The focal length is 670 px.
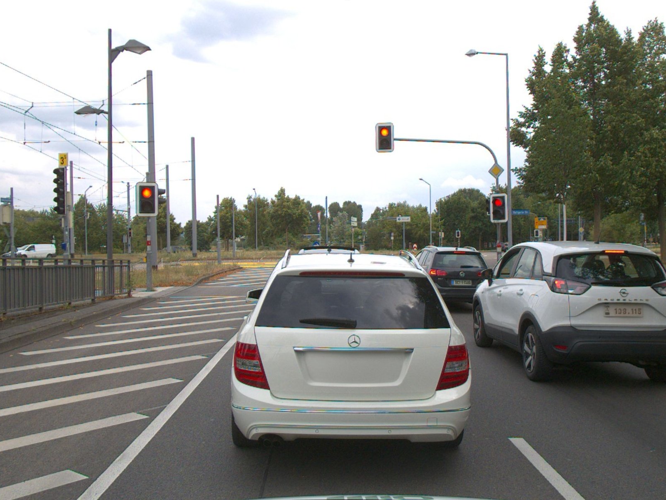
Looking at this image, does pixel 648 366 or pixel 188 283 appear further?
pixel 188 283

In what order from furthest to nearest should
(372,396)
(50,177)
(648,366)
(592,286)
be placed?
(50,177) → (648,366) → (592,286) → (372,396)

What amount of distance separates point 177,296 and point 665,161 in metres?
28.6

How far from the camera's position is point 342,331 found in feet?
14.1

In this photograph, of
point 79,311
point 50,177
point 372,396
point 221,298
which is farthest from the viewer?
point 50,177

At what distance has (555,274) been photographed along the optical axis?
24.8ft

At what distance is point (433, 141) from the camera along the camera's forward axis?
24.3m

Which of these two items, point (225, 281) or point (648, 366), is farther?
point (225, 281)

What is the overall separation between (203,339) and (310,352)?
6804 mm

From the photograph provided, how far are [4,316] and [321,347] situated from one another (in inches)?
335

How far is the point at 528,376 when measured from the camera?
8.04 meters

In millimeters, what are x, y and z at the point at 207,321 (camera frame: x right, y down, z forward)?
(-2440, 1339, 13188)

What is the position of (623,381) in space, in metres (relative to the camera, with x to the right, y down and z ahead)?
(3.33, 1.44, 7.64)

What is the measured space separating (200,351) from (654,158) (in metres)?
27.1

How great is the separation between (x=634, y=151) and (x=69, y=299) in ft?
84.9

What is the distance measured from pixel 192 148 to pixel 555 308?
4540cm

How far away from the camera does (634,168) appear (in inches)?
1151

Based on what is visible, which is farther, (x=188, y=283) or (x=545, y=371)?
(x=188, y=283)

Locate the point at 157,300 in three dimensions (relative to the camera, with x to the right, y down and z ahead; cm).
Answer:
(-467, 128, 1798)

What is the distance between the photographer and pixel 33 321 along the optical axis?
11592 millimetres

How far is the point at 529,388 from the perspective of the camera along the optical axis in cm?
732

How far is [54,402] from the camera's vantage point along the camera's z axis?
6.51 meters

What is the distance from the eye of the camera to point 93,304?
1475cm
